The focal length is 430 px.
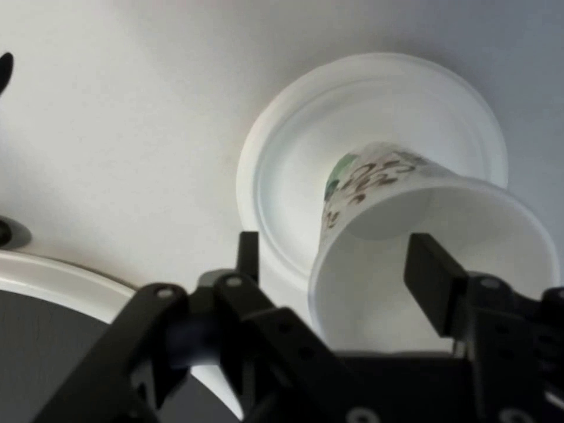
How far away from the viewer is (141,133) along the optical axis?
25.6 centimetres

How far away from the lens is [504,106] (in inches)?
9.68

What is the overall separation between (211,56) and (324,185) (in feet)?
0.326

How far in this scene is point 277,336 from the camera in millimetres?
92

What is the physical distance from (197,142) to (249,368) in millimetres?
180

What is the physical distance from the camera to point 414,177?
0.152 meters

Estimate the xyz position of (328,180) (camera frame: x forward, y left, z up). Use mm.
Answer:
(255, -27, 18)

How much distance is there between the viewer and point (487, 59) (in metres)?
0.236

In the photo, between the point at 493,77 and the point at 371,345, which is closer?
the point at 371,345

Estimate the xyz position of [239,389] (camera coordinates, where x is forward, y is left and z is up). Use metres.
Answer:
(0.108, 0.011, -0.045)

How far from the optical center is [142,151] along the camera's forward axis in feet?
0.854

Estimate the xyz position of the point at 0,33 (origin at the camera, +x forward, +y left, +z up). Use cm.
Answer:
(23.6, 16.0, 10.1)

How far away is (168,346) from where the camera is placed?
107 millimetres

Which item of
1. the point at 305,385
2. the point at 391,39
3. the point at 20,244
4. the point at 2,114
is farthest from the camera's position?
the point at 20,244

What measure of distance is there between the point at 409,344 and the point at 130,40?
0.697 ft

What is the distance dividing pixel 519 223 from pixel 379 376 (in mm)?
102

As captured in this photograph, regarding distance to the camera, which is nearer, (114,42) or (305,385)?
(305,385)

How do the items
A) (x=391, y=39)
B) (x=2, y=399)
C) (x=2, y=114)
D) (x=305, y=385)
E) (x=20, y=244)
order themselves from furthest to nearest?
1. (x=2, y=399)
2. (x=20, y=244)
3. (x=2, y=114)
4. (x=391, y=39)
5. (x=305, y=385)

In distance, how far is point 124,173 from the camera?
0.266m

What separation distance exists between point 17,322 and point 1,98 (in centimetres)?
15.0

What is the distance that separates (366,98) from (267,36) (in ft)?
0.210

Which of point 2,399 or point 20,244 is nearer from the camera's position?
point 20,244

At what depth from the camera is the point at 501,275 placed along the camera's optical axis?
7.26 inches
